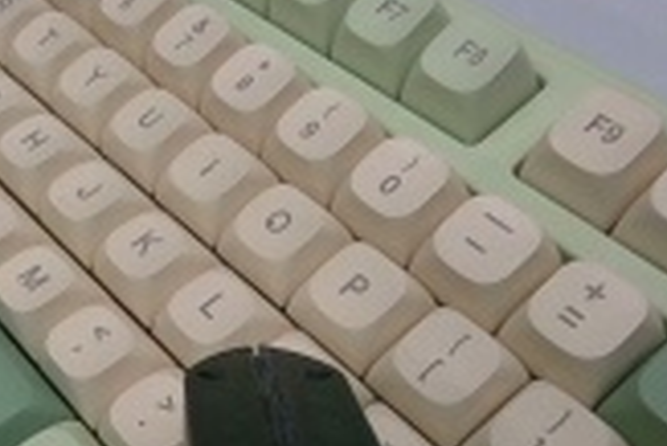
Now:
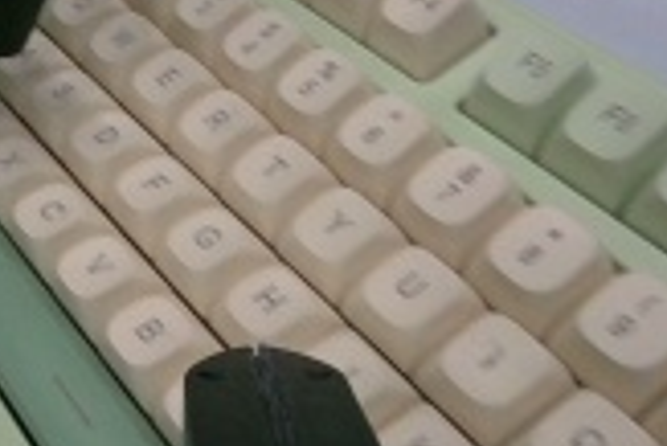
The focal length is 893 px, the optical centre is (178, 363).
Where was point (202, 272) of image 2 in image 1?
out of view
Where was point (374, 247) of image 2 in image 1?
[124, 93]
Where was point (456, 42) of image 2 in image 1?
out of view
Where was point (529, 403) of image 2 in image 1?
[236, 197]
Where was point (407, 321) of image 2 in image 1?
[145, 146]
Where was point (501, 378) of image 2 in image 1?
[215, 181]
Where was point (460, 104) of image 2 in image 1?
out of view
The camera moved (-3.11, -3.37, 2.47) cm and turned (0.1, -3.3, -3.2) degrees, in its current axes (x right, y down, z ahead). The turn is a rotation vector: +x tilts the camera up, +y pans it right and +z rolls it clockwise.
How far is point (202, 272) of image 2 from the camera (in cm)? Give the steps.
Same point in image 1: out of view, so can't triangulate
Depth ≈ 15.9 cm
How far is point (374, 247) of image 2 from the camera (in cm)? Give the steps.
Same point in image 1: (124, 93)
Lens distortion: small
Without the rotation = (124, 93) rotated by (-0.1, 3.3, 3.2) degrees = (191, 94)
Shift in x = 191 − 374 = -183 px
Pixels from centre = 191 − 178 = 13 px
Depth = (focal length × move right − pixels from centre × move ahead) ÷ shift = (893 × (-3.11) − 13 × 2.47) ÷ (-183) = (-2777.23 − 32.11) ÷ (-183) = -2809.34 ÷ (-183) = 15.4 cm
